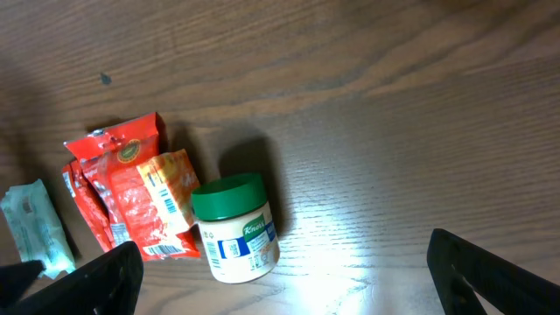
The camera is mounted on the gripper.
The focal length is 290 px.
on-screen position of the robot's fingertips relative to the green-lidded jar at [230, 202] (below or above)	below
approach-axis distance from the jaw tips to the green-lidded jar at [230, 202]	12.3 cm
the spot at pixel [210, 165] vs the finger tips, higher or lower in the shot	higher
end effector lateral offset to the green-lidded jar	left: 3.9 cm
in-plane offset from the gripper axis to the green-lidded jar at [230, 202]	left: 3.9 cm, then down: 6.0 cm
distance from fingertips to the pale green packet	41.6 cm
